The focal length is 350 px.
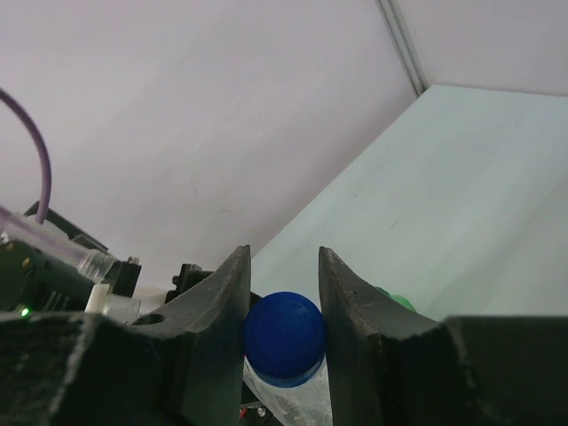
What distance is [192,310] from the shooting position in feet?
0.270

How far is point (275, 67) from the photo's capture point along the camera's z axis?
0.762m

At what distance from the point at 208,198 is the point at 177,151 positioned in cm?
13.0

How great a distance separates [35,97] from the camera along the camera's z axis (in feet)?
1.956

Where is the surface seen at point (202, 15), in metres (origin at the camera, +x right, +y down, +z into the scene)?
(-0.164, -0.385, 0.662)

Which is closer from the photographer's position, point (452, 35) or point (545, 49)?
point (545, 49)

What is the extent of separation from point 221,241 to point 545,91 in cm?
76.2

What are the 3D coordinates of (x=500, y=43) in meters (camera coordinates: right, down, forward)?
(0.415, -0.335, 0.671)

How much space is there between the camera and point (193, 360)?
0.205 feet

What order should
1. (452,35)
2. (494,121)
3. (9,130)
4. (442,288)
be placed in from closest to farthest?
(442,288) → (9,130) → (494,121) → (452,35)

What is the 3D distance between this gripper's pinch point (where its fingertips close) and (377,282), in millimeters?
501

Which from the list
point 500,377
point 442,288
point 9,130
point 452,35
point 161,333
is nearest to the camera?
point 500,377

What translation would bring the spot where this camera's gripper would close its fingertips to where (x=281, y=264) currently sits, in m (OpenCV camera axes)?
(-0.013, 0.094, 0.639)

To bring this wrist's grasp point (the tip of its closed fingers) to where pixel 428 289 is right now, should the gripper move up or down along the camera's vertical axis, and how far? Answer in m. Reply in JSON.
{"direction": "down", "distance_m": 0.102}

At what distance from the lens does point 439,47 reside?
79.4 centimetres

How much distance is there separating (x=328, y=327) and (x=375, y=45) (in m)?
0.889

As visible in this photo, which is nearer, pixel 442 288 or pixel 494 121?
pixel 442 288

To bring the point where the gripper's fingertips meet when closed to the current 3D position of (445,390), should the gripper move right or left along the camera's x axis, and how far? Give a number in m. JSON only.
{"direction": "right", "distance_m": 0.018}

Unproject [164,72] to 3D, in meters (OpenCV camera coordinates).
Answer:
(-0.240, -0.278, 0.670)

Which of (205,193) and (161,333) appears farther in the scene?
(205,193)

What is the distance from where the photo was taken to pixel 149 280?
82.5 cm

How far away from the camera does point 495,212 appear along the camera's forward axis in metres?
0.569

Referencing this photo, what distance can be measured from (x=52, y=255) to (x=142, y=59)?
22.28 inches

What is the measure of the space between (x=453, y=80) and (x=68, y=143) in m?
0.857

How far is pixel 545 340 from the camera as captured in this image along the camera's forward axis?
0.108 ft

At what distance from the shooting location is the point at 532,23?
59.5 centimetres

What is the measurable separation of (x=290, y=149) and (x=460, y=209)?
0.415m
